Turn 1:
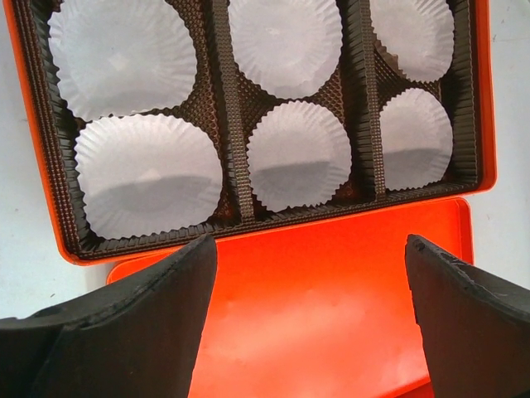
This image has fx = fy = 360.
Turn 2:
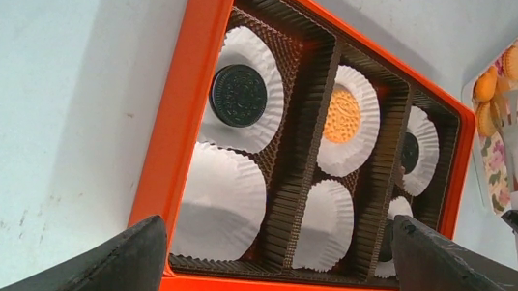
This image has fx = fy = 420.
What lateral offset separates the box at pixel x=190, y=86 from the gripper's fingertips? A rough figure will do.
left: 2 inches
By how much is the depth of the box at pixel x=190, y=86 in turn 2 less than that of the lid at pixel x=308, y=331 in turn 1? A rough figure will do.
2 inches
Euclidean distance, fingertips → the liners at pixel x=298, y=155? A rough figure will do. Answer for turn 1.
6 inches
